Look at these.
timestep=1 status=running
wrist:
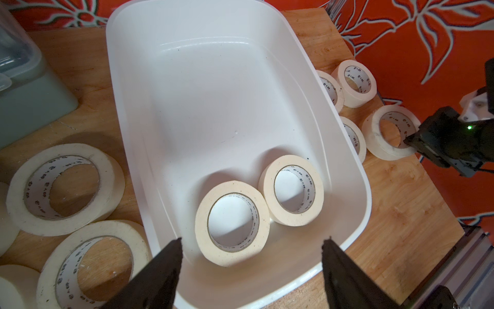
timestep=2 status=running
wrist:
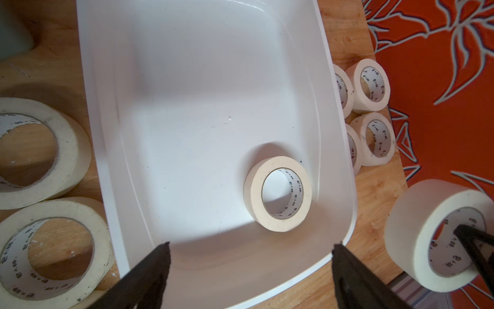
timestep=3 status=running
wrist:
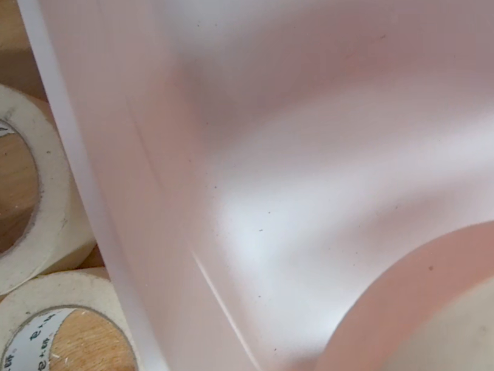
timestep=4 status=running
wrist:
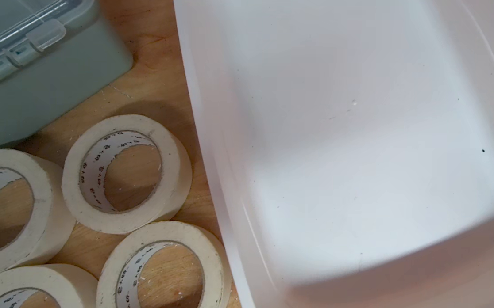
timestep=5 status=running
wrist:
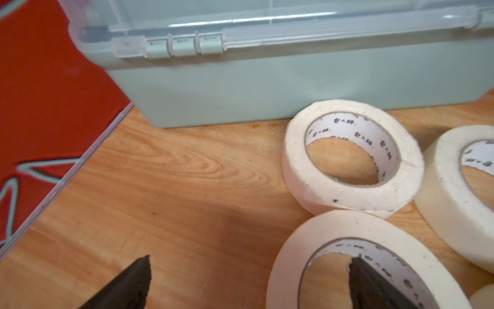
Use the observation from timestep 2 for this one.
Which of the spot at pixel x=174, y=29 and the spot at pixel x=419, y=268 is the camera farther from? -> the spot at pixel x=174, y=29
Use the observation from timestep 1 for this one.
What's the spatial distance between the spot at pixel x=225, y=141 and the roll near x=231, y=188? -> 0.098 m
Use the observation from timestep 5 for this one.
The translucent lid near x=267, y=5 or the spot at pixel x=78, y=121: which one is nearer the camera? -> the translucent lid near x=267, y=5
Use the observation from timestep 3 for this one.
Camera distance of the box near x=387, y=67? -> 0.248 m
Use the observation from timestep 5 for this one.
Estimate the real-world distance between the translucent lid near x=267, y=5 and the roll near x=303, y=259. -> 0.164 m
